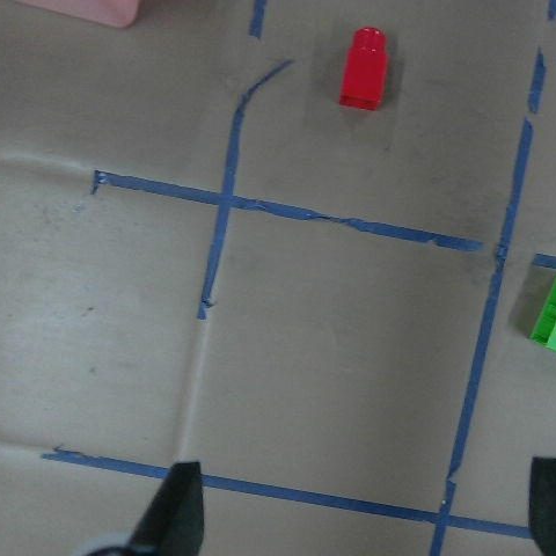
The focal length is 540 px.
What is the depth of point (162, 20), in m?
0.437
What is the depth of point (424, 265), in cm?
45.9
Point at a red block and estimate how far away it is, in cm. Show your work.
Position in the image: (365, 70)
Opposite edges: (359, 108), (373, 28)
Apparent size = √((373 − 359)² + (108 − 28)²) = 81 px
Real size ≈ 6.1 cm
Depth = focal length × real size ÷ apparent size = 540 × 6.1 ÷ 81 = 40.7 cm
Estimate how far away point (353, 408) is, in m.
0.467
